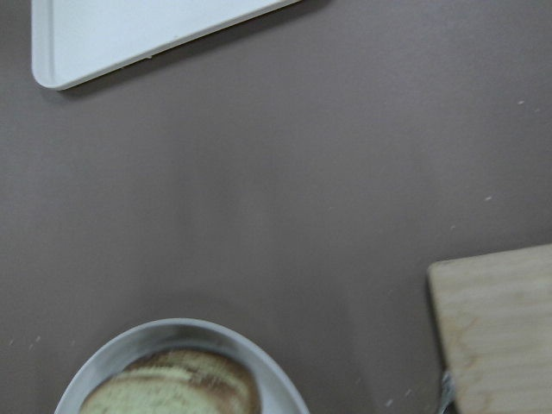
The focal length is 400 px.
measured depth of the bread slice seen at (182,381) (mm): 256
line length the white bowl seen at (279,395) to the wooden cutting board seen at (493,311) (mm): 141
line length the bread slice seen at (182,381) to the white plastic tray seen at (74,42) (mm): 338
